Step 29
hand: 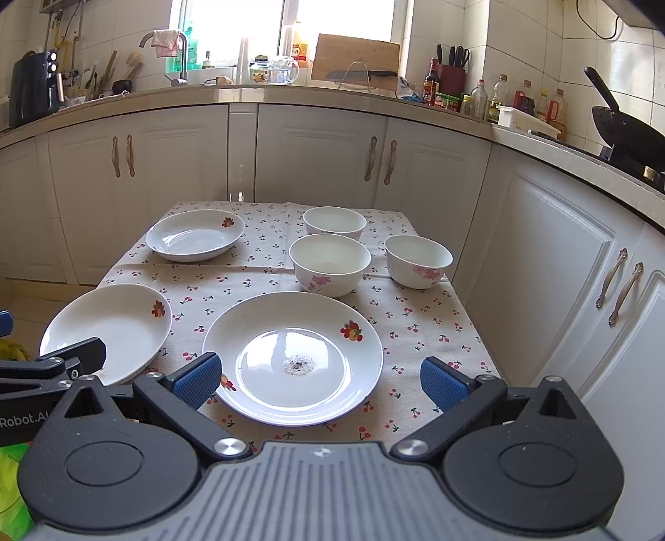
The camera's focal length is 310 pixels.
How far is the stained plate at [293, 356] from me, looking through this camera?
approx. 323 millimeters

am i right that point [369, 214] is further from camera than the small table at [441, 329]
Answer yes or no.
yes

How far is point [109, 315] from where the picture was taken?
approx. 338 millimeters

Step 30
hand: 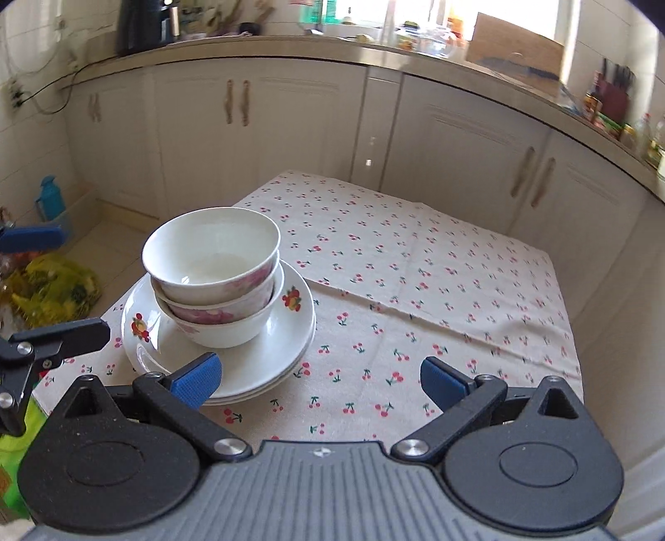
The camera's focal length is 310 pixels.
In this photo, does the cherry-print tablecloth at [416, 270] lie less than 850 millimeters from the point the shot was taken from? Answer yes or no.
yes

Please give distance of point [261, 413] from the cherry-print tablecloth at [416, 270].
approx. 269 millimeters

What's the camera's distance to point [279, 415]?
approx. 240 millimeters

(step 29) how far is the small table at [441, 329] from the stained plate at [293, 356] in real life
approx. 196 millimeters

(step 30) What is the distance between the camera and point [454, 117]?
approx. 602 millimeters

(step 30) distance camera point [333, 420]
approx. 240 millimeters

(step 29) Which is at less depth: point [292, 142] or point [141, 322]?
point [141, 322]

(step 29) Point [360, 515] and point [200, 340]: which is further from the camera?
point [200, 340]

